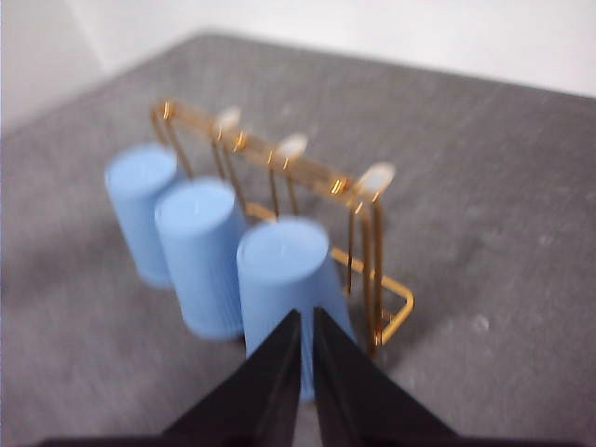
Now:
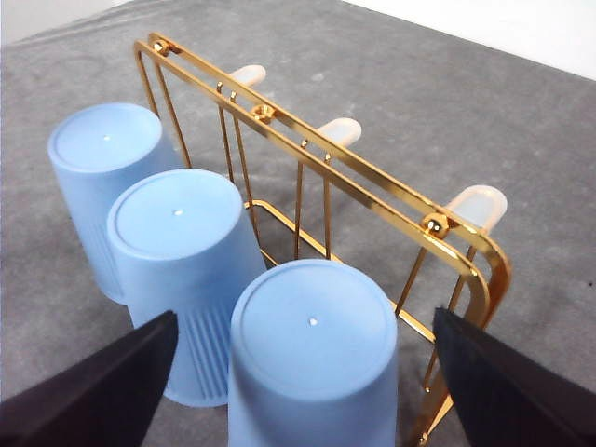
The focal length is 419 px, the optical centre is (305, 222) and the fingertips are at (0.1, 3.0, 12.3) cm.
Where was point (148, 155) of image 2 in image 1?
[172, 180]
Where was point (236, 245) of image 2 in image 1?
[234, 225]
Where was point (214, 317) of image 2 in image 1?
[227, 265]
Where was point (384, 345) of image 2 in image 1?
[320, 253]
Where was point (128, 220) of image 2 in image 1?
[167, 214]
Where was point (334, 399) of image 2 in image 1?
[293, 281]
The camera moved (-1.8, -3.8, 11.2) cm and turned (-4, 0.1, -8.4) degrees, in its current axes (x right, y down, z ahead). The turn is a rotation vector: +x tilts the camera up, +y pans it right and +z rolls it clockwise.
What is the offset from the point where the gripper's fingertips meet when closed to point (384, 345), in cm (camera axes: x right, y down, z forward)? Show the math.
Same point in image 1: (320, 253)
Lens distortion: small
With the camera's turn undone = (320, 253) rotated by (4, -0.1, 8.4) degrees = (317, 226)
Parallax in y = 226 − 345 = -119 px
Pixels from centre = 226 − 222 = 4 px
Depth = (focal length × move down − pixels from centre × move ahead) ÷ parallax = (419 × (-3.8) − 4 × 11.2) ÷ (-119) = (-1592.2 − 44.8) ÷ (-119) = -1637 ÷ (-119) = 13.8 cm
Right of the camera = (x − centre x) × depth ÷ focal length = (384 − 305) × 13.8 ÷ 419 = 2.6 cm
Down from the camera = (y − centre y) × depth ÷ focal length = (345 − 222) × 13.8 ÷ 419 = 4.1 cm
Offset = (right, down, depth) − fingertips = (2.6, 4.1, 13.8) − (0.1, 3.0, 12.3) = (2.5, 1.1, 1.5) cm
Between the fingers? maybe
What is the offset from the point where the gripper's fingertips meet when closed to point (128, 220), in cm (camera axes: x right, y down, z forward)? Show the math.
Same point in image 1: (167, 214)
Lens distortion: small
With the camera's turn undone = (167, 214) rotated by (4, -0.1, 8.4) degrees = (170, 164)
Parallax in y = 164 − 220 = -56 px
Pixels from centre = 164 − 222 = -58 px
Depth = (focal length × move down − pixels from centre × move ahead) ÷ parallax = (419 × (-3.8) − (-58) × 11.2) ÷ (-56) = (-1592.2 − (-649.6)) ÷ (-56) = -942.6 ÷ (-56) = 16.8 cm
Right of the camera = (x − centre x) × depth ÷ focal length = (128 − 305) × 16.8 ÷ 419 = -7.1 cm
Down from the camera = (y − centre y) × depth ÷ focal length = (220 − 222) × 16.8 ÷ 419 = -0.1 cm
Offset = (right, down, depth) − fingertips = (-7.1, -0.1, 16.8) − (0.1, 3.0, 12.3) = (-7.2, -3.1, 4.5) cm
Between the fingers? no
